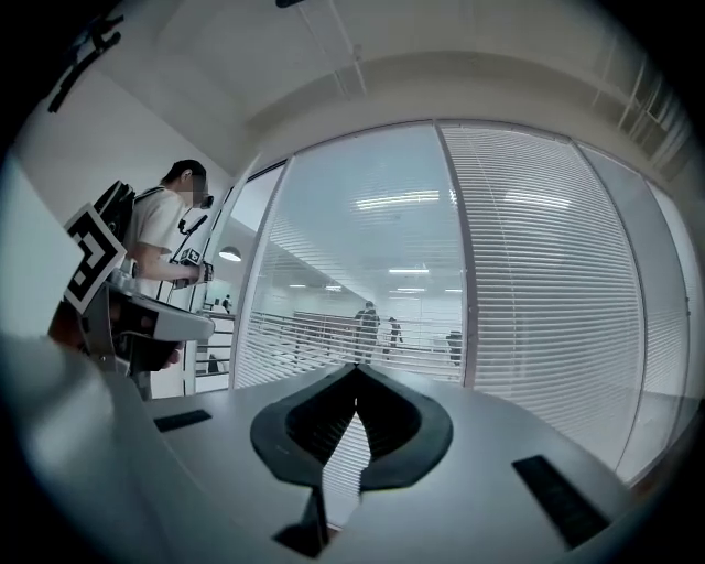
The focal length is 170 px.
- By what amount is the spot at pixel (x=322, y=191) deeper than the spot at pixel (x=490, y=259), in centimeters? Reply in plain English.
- That's about 34.8 centimetres.
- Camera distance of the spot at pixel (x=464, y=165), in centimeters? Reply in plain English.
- Estimated at 56.9 centimetres.
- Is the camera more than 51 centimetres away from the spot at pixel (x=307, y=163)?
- yes
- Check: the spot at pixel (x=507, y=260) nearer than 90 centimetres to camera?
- yes
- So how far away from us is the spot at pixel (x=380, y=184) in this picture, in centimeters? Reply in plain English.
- Estimated at 69.1 centimetres.
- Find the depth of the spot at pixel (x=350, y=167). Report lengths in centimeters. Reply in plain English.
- I'd say 78.4 centimetres.
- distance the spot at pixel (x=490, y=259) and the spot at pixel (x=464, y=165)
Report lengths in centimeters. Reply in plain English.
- The distance is about 45.4 centimetres.
